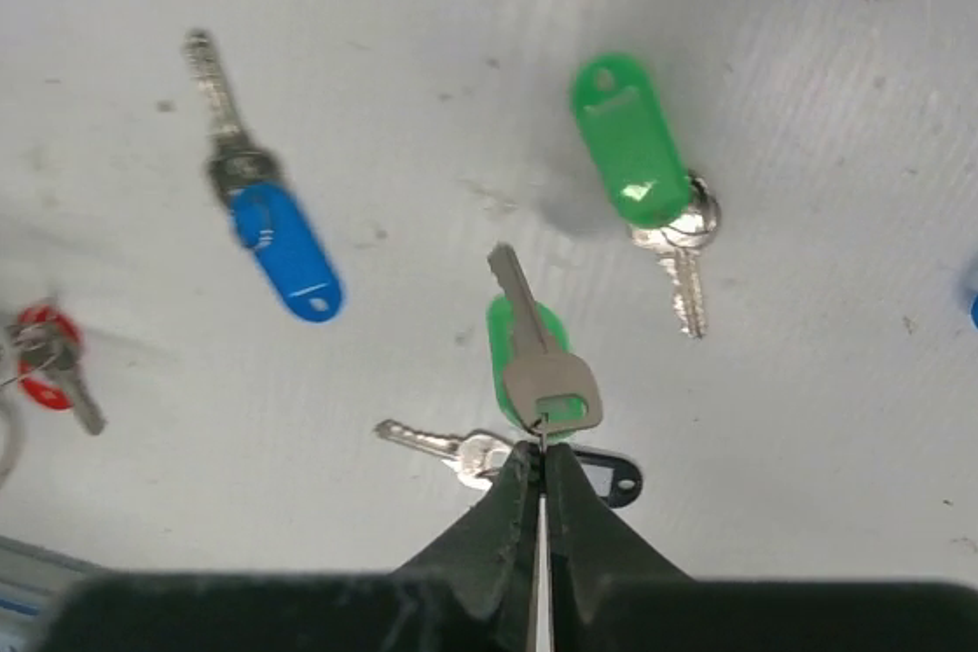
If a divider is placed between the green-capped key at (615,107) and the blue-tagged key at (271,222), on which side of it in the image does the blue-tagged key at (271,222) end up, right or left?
left

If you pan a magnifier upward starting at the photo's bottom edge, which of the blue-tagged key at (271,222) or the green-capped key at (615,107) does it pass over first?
the blue-tagged key

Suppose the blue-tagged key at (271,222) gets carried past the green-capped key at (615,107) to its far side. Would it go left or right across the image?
right

